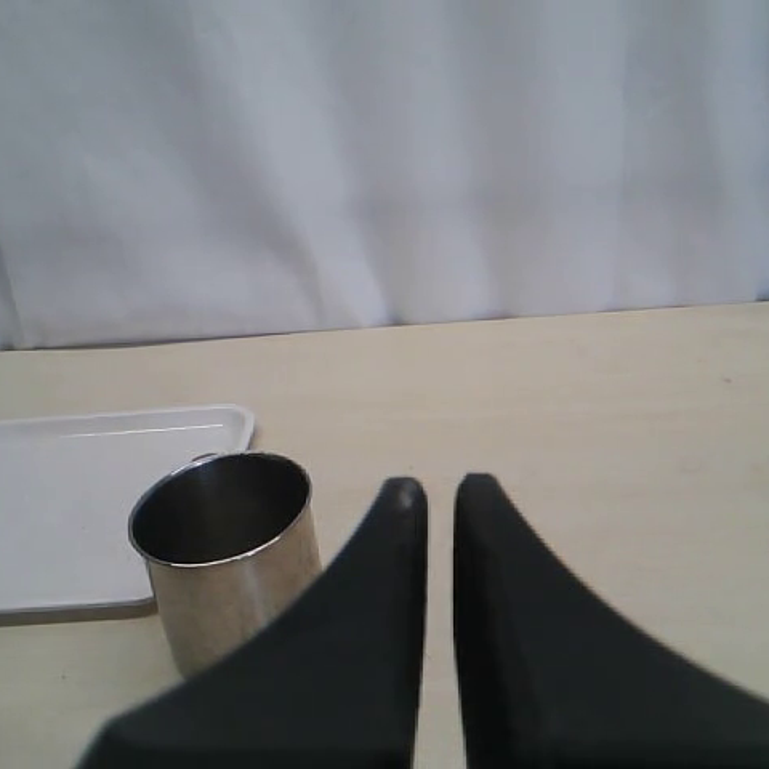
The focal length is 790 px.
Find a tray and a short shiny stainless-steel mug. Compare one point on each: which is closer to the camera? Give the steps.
Tray: pixel (15, 505), depth ≈ 51.7 cm
Short shiny stainless-steel mug: pixel (225, 529), depth ≈ 40.9 cm
Compare the depths: 40.9 < 51.7
Closer to the camera: short shiny stainless-steel mug
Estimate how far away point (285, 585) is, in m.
0.35
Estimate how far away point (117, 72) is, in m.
0.63
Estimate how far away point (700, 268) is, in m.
0.69
